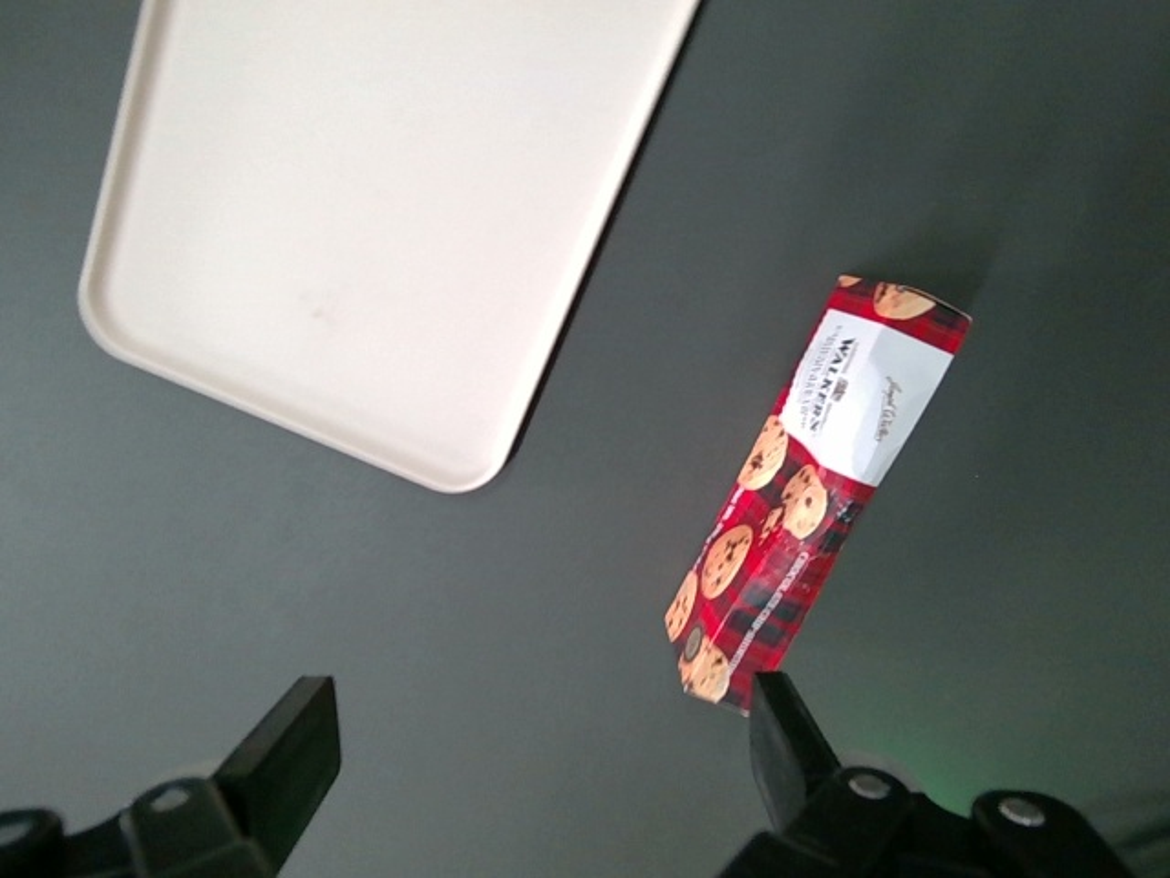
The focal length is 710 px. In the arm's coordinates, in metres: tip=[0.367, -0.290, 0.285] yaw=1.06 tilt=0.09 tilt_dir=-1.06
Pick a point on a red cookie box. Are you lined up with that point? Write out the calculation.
Red cookie box: pixel (883, 346)
Going straight down, the gripper lands at: (589, 423)
Gap right in the image ≈ 0.146 m
Gap up in the image ≈ 0.053 m
Image right, in the arm's axes = (cos(yaw), sin(yaw)) = (cos(1.06), sin(1.06)) = (0.489, 0.872)
Image up, in the arm's axes = (-sin(yaw), cos(yaw)) = (-0.872, 0.489)
Move = gap right × image right + gap up × image up = 0.146 × (0.489, 0.872) + 0.053 × (-0.872, 0.489) = (0.025, 0.153) m
New position = tip + move = (0.367, -0.290) + (0.025, 0.153) = (0.392, -0.137) m
Length of the move = √(0.025² + 0.153²) = 0.155 m
Lined up (within 0.02 m)? 0.155 ≥ 0.02, so no
